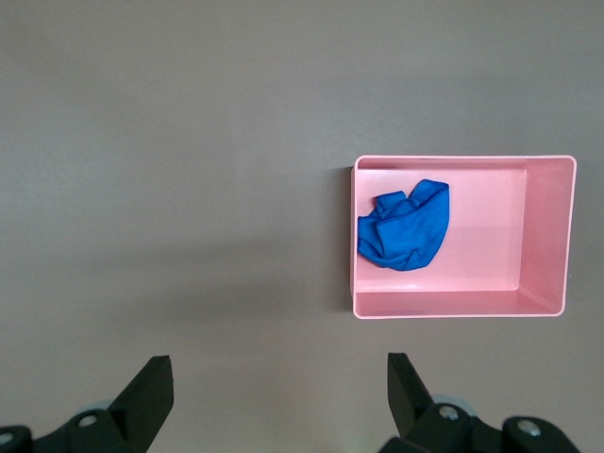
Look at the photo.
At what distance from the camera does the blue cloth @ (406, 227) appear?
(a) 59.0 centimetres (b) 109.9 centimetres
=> (a) 59.0 centimetres
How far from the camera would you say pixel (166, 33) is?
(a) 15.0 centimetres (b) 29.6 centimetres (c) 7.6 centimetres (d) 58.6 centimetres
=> (d) 58.6 centimetres
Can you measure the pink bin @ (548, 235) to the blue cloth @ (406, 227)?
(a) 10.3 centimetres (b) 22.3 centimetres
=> (b) 22.3 centimetres
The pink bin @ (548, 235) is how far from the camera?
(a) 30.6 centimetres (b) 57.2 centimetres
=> (b) 57.2 centimetres
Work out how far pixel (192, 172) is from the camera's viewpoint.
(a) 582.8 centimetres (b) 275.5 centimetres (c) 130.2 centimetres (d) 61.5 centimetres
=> (d) 61.5 centimetres
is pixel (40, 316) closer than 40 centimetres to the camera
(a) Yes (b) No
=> (b) No
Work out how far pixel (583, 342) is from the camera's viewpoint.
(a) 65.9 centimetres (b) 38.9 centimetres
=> (a) 65.9 centimetres
